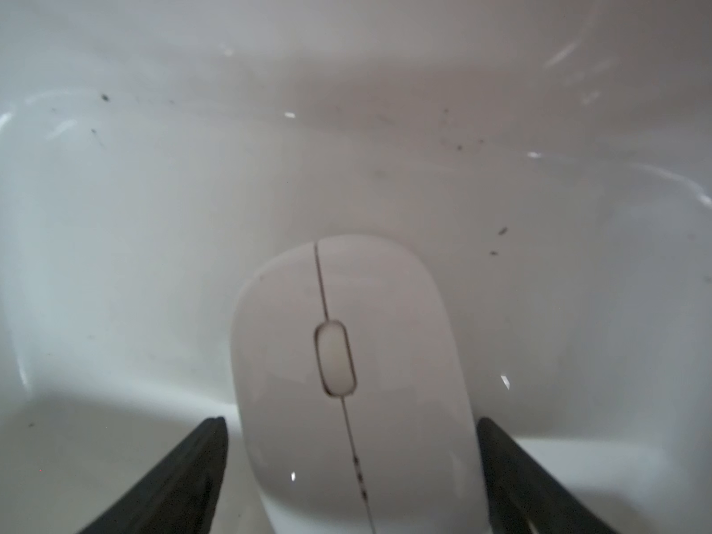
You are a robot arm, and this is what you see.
Estimate how far from the lens the box floor near [126, 231] is. (in cm) Format: JSON
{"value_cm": 9}
Pixel [681, 472] — depth? (in cm) Format: JSON
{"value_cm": 10}
What depth would a depth sensor at the camera report for pixel [32, 225]? (in cm) Format: JSON
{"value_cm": 9}
